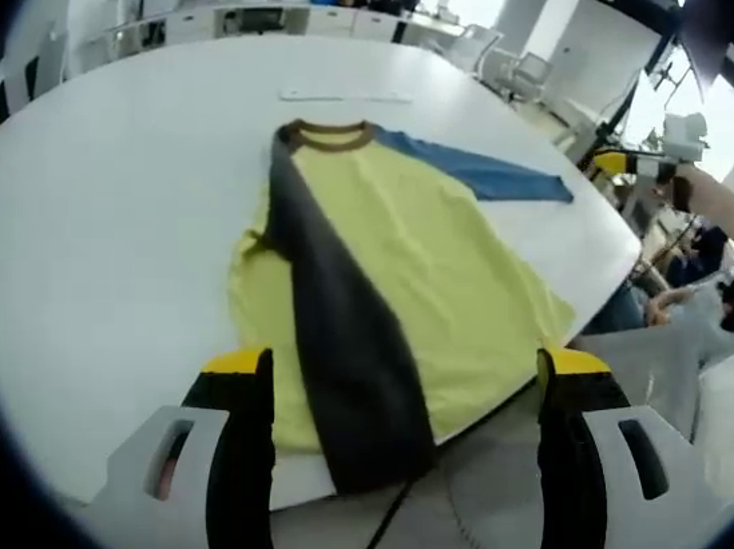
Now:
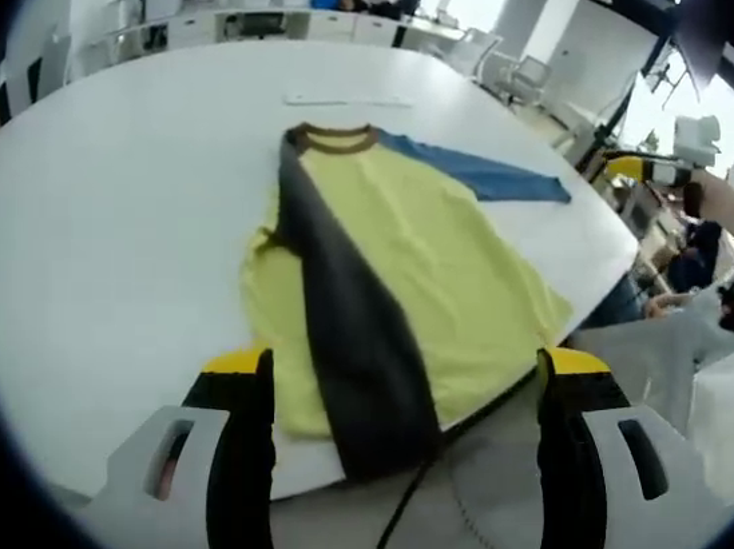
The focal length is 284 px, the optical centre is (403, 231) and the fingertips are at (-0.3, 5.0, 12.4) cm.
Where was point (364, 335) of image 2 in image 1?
[356, 345]
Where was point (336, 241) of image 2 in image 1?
[327, 243]
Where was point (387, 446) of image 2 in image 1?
[378, 460]
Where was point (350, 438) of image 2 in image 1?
[341, 452]
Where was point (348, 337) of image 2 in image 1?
[339, 346]
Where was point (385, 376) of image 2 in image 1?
[378, 388]
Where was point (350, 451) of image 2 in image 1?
[340, 465]
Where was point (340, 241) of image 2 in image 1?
[331, 243]
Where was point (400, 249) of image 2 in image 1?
[394, 251]
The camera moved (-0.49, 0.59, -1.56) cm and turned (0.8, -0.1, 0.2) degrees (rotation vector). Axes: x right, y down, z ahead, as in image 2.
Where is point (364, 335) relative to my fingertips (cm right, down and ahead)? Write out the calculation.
In image 1: (356, 345)
Lens distortion: too large to triangulate
Estimated depth ≈ 23.2 cm
Right of the camera ≈ -3.4 cm
Down from the camera ≈ 9.1 cm
From the fingertips = (right, down, depth) - fingertips = (-3.4, 9.1, 23.2) - (-0.3, 5.0, 12.4) = (-3.1, 4.1, 10.8) cm
Between the fingers? no
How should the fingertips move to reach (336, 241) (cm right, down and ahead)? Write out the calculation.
In image 1: (327, 243)
Lens distortion: small
Without the rotation = (327, 243) rotated by (-0.8, 0.1, -0.2) degrees = (328, 247)
Disparity in x = 328 - 336 = -8 px, too small to triangulate
Estimated depth ≈ 28.4 cm
Right of the camera = (x - centre x) * depth / focal length = (336 - 403) * 28.4 / 284 = -6.7 cm
Down from the camera = (y - centre y) * depth / focal length = (241 - 231) * 28.4 / 284 = 1.0 cm
From the fingertips = (right, down, depth) - fingertips = (-6.7, 1.0, 28.4) - (-0.3, 5.0, 12.4) = (-6.4, -4.0, 16.0) cm
Between the fingers? no
